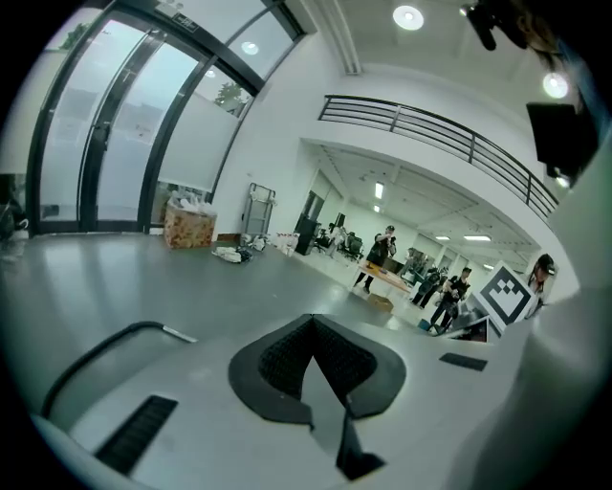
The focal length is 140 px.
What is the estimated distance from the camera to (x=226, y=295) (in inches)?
46.88

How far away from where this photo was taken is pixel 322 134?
2336 mm

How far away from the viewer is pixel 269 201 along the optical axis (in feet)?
8.72

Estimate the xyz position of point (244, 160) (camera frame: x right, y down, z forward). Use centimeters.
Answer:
(-99.7, -132.2, 195.1)

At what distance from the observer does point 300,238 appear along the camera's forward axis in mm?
4204

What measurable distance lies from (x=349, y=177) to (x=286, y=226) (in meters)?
2.82

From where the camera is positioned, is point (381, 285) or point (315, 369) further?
point (381, 285)

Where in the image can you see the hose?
(92, 352)

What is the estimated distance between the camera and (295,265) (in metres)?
2.60

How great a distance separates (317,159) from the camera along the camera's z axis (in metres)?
3.47

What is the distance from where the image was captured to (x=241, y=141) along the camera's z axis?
5.840ft

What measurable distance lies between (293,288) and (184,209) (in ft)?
5.42

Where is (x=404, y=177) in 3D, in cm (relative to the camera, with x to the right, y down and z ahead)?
(216.1, -154.4, 276.6)

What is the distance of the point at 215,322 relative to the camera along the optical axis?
2.866 feet

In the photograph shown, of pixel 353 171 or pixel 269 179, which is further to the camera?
pixel 353 171

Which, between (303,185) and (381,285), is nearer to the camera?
(303,185)

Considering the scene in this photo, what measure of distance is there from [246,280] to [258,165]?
187.4cm

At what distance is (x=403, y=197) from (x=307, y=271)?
3692 mm
